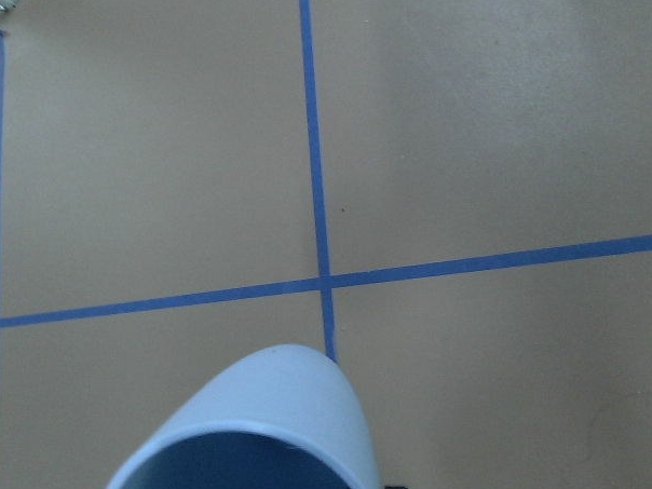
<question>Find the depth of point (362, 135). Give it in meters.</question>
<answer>0.410 meters</answer>
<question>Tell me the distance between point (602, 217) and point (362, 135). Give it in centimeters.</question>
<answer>18.9 centimeters</answer>
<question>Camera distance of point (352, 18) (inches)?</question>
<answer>16.8 inches</answer>
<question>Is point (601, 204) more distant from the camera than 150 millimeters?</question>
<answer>yep</answer>
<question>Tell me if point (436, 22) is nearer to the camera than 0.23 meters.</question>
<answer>nope</answer>
